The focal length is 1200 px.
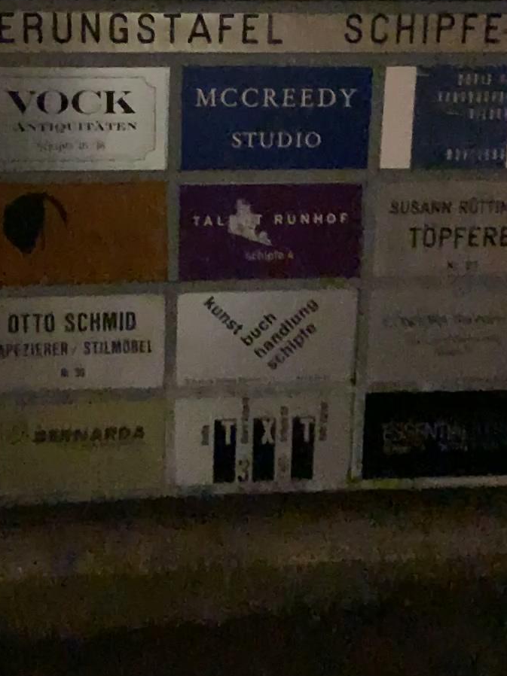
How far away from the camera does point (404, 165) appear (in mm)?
2088

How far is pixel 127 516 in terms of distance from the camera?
7.35ft

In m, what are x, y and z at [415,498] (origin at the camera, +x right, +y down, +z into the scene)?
(0.31, 0.30, 2.35)

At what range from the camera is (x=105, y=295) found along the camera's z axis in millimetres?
2095

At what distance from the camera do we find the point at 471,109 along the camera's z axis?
2.07m

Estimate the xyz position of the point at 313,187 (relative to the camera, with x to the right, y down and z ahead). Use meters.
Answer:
(0.11, -0.26, 2.09)

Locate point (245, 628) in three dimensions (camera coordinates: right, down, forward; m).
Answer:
(-0.01, 0.51, 2.22)

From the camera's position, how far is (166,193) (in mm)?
2045

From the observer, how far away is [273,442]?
2269mm

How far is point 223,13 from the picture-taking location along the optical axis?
1971mm

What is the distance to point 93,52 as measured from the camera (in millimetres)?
1936

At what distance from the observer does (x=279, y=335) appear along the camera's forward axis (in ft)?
7.14

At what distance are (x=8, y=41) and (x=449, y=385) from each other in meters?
1.02
